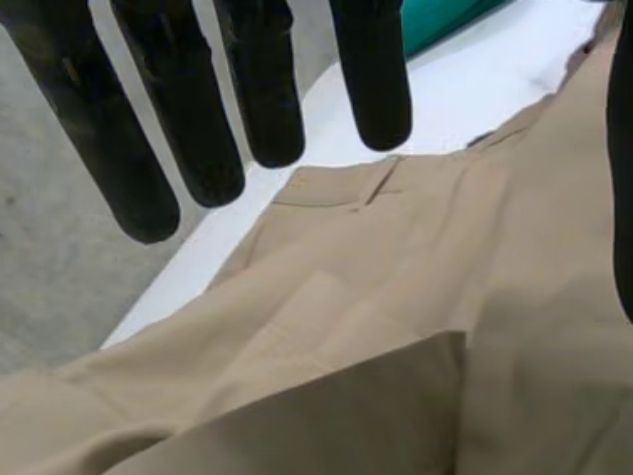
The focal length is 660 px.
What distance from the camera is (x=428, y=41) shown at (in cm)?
69.4

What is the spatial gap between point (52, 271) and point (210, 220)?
18.9 centimetres

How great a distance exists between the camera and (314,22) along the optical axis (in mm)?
1065

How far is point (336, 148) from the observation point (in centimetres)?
65.9

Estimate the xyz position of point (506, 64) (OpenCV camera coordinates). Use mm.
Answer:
(147, -133, 515)

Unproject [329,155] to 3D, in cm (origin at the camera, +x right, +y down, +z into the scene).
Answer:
(1.4, -8.0, 65.8)

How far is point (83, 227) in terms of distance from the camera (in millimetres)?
753

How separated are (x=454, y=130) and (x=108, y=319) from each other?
454 millimetres

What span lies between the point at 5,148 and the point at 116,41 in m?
0.199

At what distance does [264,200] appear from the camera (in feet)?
2.313

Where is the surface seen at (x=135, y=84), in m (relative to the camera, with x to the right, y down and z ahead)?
(-0.218, -0.183, 0.832)

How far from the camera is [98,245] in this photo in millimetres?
758

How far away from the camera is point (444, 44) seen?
2.215ft

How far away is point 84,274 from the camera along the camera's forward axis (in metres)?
0.741

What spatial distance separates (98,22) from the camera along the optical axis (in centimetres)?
82.0
